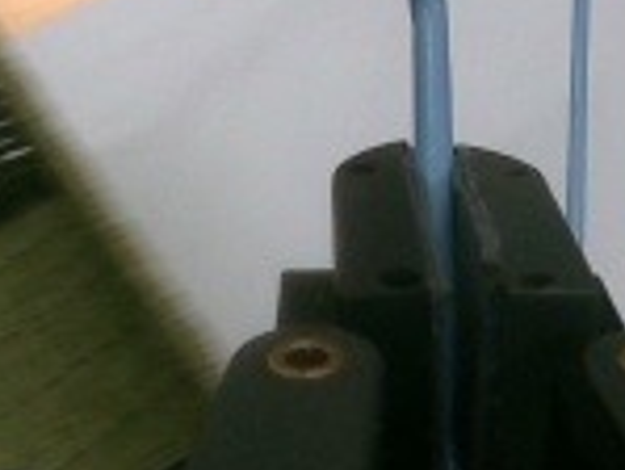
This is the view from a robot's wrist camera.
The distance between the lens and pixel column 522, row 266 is 9.0 centimetres.
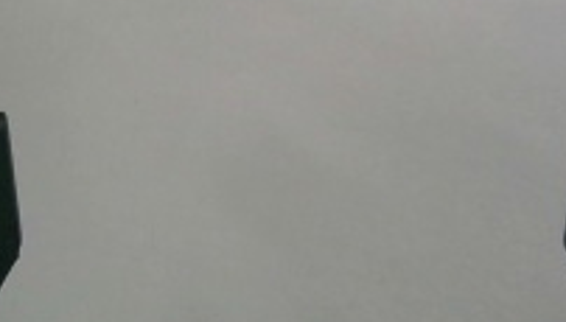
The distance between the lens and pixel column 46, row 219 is 27.4 centimetres.
